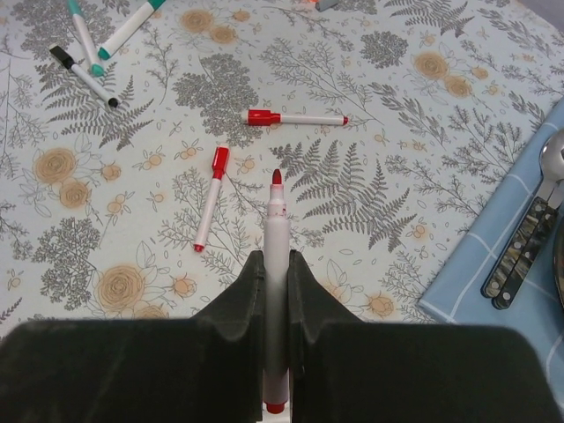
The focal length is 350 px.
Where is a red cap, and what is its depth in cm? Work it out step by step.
Pixel: (257, 118)
Opposite edges: (248, 117), (280, 117)
Size in pixels = 280 - 248 = 32 px
True size ≈ 3.4 cm
Distance = focal length × true size / size in pixels = 350 × 3.4 / 32 = 37.2 cm
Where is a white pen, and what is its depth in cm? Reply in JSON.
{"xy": [57, 52], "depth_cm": 37.8}
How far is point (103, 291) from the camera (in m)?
0.297
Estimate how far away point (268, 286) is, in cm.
11.3
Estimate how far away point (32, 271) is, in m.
0.301
